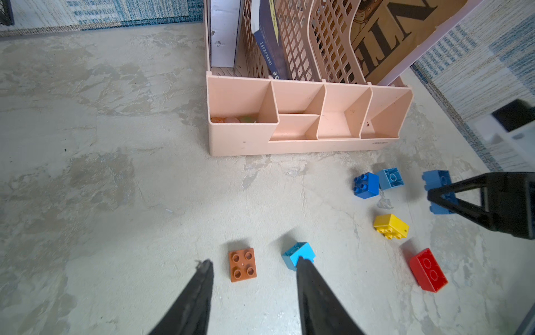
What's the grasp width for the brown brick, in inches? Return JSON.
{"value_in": 1.2}

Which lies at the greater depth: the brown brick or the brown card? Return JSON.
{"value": "brown card"}

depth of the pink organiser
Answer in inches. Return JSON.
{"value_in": 11.3}

